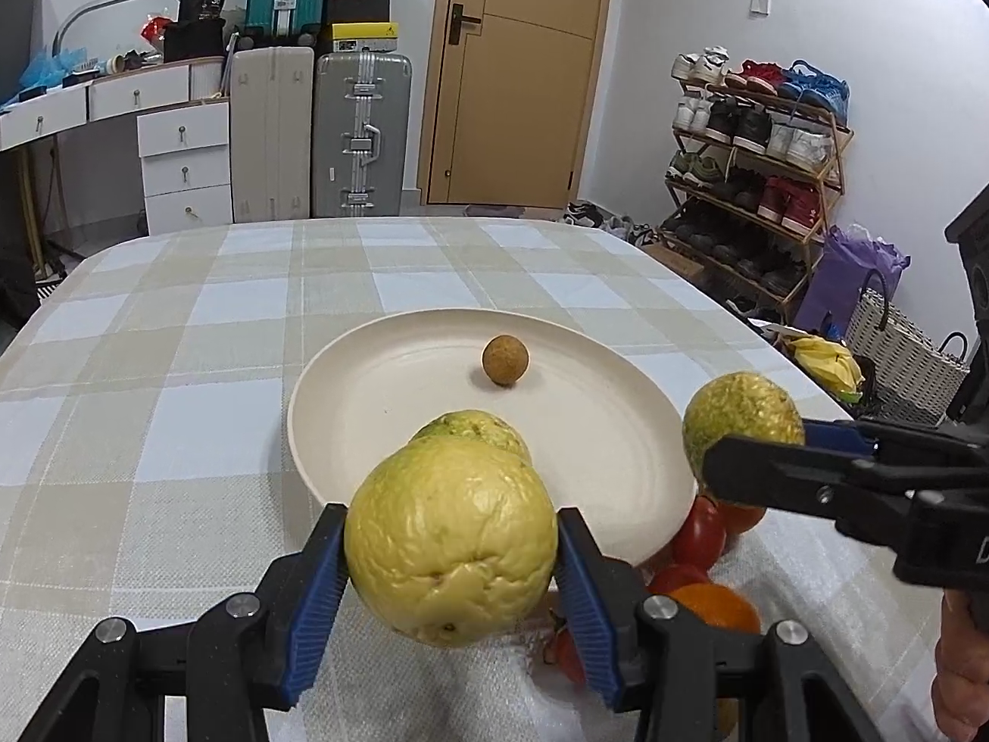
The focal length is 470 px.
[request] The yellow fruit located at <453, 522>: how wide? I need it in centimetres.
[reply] 5.0cm
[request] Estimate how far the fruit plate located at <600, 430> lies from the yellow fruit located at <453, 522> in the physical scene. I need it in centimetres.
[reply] 19.2cm
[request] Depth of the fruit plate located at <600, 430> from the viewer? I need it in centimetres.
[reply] 26.8cm
